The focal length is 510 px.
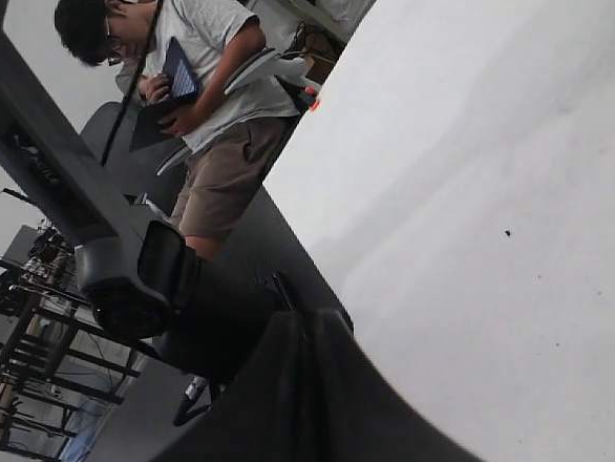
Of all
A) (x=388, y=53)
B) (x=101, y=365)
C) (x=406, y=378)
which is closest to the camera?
(x=406, y=378)

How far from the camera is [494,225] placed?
0.314 metres

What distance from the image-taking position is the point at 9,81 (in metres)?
0.313

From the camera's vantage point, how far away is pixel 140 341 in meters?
0.439

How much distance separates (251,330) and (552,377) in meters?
0.257

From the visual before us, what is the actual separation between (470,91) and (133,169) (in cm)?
154.8

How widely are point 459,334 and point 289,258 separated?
25.2cm

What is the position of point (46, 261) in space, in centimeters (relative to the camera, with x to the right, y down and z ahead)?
(-118.2, 13.9, 236.8)

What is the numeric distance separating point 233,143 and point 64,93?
1.481 meters

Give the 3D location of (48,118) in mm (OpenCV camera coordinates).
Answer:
(-168, -74, 336)

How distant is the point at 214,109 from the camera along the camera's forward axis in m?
1.387

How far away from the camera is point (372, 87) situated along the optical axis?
0.549 meters

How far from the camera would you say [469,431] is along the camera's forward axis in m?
0.267

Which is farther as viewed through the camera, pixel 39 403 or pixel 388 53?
pixel 39 403

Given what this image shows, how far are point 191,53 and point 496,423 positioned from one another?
1.299 m

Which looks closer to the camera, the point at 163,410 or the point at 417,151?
the point at 417,151

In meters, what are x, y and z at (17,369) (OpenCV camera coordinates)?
(-1.009, 0.478, 1.836)

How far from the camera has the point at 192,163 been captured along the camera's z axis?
152.9cm

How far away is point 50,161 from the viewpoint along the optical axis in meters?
0.339

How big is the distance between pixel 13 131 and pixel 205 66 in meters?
1.099

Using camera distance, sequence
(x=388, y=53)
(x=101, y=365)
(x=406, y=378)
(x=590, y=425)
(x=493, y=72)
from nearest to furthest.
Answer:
(x=590, y=425) < (x=406, y=378) < (x=493, y=72) < (x=388, y=53) < (x=101, y=365)

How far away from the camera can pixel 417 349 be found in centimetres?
32.2

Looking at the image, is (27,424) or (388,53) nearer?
(388,53)
